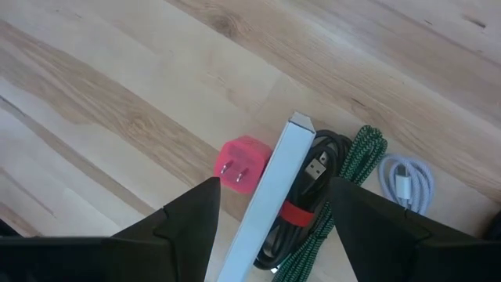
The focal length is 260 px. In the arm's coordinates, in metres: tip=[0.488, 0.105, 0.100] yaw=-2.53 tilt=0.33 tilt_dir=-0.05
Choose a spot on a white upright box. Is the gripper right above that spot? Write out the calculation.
White upright box: at (262, 207)
Spot straight below the gripper: (283, 173)
Error right in the image ≈ -0.011 m
Error up in the image ≈ -0.019 m
Image right, in the arm's axes = (cos(yaw), sin(yaw)) = (cos(-2.53), sin(-2.53)) = (-0.819, -0.574)
Image up, in the arm's axes = (-sin(yaw), cos(yaw)) = (0.574, -0.819)
Move = error right · image right + error up · image up = -0.011 · (-0.819, -0.574) + (-0.019) · (0.574, -0.819) = (-0.002, 0.022) m
New position = tip + move = (0.488, 0.105) + (-0.002, 0.022) = (0.486, 0.127) m
Distance to move = √((-0.002)² + 0.022²) = 0.022 m
Lined up (within 0.02 m)? 0.022 ≥ 0.02, so no
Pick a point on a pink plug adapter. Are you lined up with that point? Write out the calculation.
Pink plug adapter: at (242, 164)
Spot straight below the gripper: (283, 173)
Error right in the image ≈ -0.037 m
Error up in the image ≈ -0.009 m (measured parallel to the ground, though from here the point appears above the landing spot)
Image right, in the arm's axes = (cos(yaw), sin(yaw)) = (cos(-2.53), sin(-2.53)) = (-0.819, -0.574)
Image up, in the arm's axes = (-sin(yaw), cos(yaw)) = (0.574, -0.819)
Move = error right · image right + error up · image up = -0.037 · (-0.819, -0.574) + (-0.009) · (0.574, -0.819) = (0.025, 0.029) m
New position = tip + move = (0.488, 0.105) + (0.025, 0.029) = (0.513, 0.134) m
Distance to move = √(0.025² + 0.029²) = 0.038 m
Lined up (within 0.02 m)? 0.038 ≥ 0.02, so no
